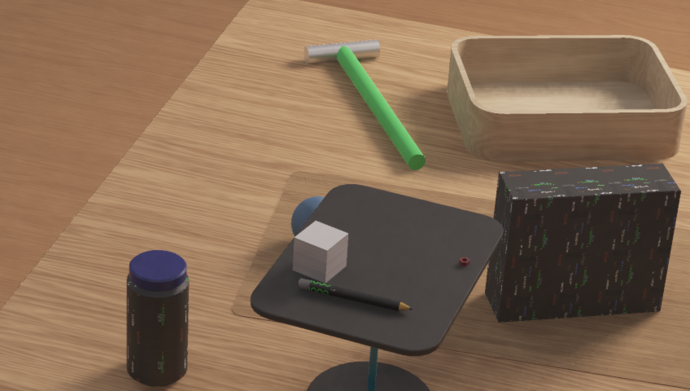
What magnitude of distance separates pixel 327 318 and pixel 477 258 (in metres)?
0.203

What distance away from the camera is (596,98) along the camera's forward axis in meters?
2.784

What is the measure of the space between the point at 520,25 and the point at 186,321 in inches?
101.89

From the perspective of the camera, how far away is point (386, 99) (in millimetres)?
2751

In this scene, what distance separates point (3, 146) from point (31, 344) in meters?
1.815

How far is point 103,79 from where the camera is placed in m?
4.234

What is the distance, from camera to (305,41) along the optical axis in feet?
9.495

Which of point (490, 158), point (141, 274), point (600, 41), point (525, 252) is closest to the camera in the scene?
point (141, 274)

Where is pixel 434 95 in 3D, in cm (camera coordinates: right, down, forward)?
(12.8, -14.3, 277.0)

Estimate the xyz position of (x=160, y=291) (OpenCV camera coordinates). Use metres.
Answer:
(-0.199, 0.103, 2.080)

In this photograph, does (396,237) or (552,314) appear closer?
(396,237)

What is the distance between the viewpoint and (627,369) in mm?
2225

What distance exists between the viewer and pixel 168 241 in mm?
2402

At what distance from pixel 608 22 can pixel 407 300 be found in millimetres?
2755

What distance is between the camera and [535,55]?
9.168 ft

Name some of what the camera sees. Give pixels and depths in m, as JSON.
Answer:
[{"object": "block", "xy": [320, 252], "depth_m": 1.988}, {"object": "jar", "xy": [157, 318], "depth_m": 2.092}]

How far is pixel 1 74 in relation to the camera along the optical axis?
4.226 meters

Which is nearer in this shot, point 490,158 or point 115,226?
point 115,226
